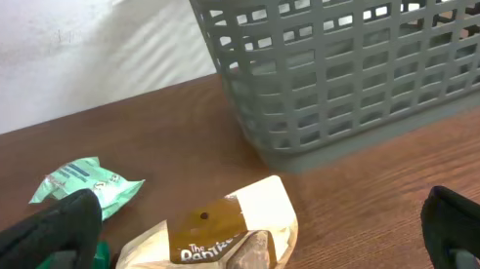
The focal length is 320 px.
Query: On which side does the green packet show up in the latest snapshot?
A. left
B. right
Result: A
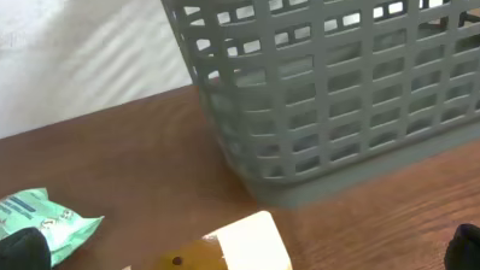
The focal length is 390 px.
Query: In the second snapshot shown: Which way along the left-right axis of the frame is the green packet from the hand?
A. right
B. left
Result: B
